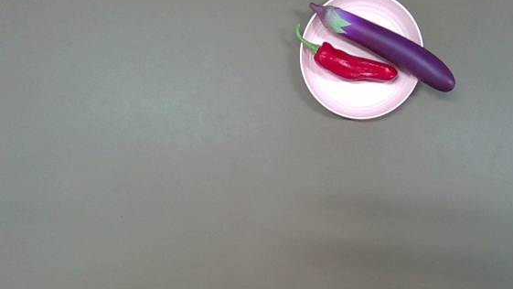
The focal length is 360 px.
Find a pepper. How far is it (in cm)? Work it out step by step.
Location: (348, 66)
Edges: (302, 42), (387, 81)
Apparent span = sqrt((387 - 302)^2 + (81 - 42)^2) = 94 px
Real span ≈ 14.8 cm
Depth = focal length * real span / apparent span = 360 * 14.8 / 94 = 56.7 cm
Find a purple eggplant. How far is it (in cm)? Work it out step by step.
Location: (387, 43)
Edges: (313, 3), (455, 82)
Apparent span = sqrt((455 - 313)^2 + (82 - 3)^2) = 162 px
Real span ≈ 25.1 cm
Depth = focal length * real span / apparent span = 360 * 25.1 / 162 = 55.8 cm
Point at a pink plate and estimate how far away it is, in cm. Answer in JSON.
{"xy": [362, 100], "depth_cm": 59.0}
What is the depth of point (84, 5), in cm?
57.0
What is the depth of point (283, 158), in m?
0.609
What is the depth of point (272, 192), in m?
0.615
